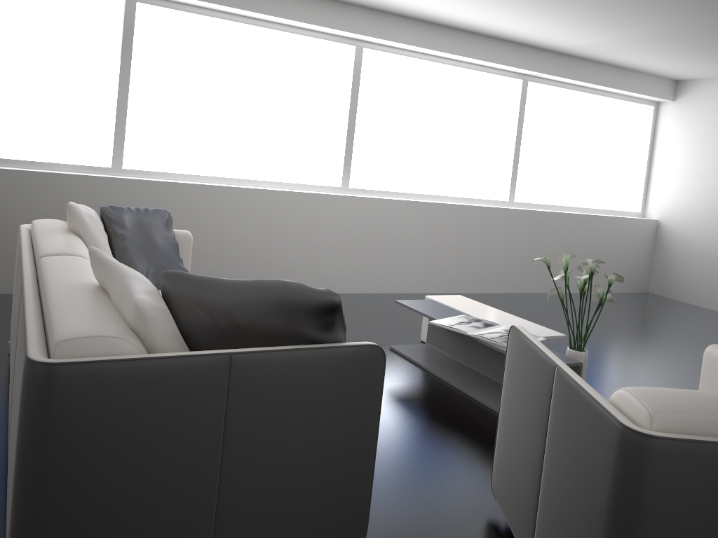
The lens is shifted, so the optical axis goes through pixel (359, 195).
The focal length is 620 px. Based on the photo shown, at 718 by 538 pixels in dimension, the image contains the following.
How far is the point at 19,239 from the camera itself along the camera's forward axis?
9.10 ft

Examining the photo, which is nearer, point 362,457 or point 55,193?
point 362,457

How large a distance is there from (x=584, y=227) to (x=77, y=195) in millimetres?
5044

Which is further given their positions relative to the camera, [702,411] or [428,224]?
[428,224]

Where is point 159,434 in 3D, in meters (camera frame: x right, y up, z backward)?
(-0.47, -0.57, -1.46)

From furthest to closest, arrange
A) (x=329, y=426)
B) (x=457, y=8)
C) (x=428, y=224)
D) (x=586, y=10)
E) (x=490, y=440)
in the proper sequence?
(x=428, y=224)
(x=457, y=8)
(x=586, y=10)
(x=490, y=440)
(x=329, y=426)

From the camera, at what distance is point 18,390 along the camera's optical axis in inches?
57.9

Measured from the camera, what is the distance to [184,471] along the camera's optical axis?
4.91 feet

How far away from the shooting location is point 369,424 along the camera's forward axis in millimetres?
1750

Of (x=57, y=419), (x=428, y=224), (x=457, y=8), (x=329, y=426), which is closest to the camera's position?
(x=57, y=419)

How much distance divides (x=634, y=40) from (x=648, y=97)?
1.89 meters

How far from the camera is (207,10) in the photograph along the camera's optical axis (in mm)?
4933

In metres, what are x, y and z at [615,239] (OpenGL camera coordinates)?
(2.90, -0.51, -6.97)

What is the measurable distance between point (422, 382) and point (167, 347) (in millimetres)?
2107

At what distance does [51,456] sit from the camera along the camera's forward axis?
135 centimetres

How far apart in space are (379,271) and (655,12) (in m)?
3.05

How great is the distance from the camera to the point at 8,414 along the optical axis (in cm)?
250

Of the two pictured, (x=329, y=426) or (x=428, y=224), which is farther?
(x=428, y=224)

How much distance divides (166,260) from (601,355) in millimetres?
3014

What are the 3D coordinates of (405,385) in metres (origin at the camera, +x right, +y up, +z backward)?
(0.25, -1.02, -3.32)

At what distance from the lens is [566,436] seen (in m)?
1.59

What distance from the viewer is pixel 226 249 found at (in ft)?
16.3

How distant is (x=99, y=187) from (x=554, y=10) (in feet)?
12.1
